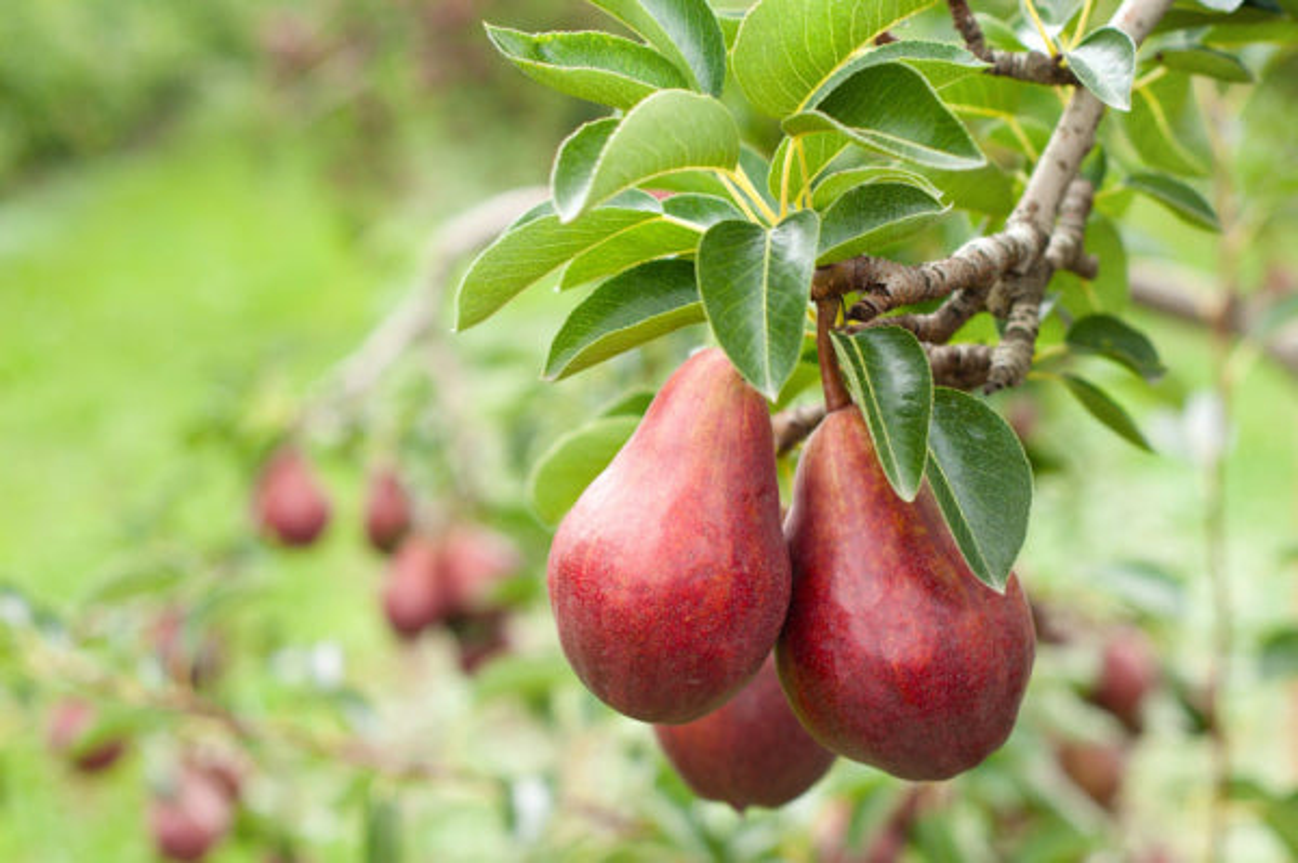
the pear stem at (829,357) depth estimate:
20.0 in
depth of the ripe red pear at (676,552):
18.8 in
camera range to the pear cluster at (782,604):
19.1 in
